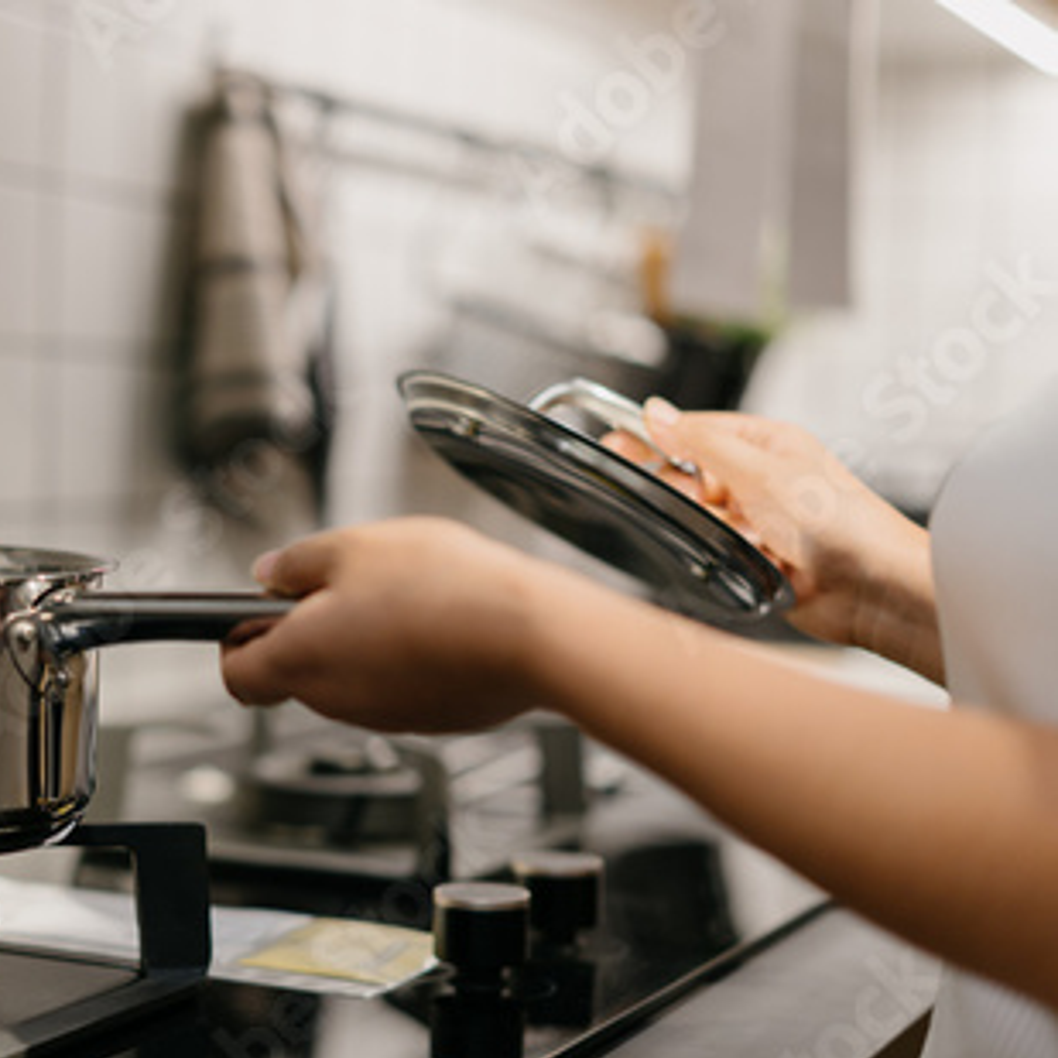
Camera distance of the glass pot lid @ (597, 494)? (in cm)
Maybe 115.2 cm.
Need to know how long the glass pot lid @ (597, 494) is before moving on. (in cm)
It measures roughly 17.4 cm.
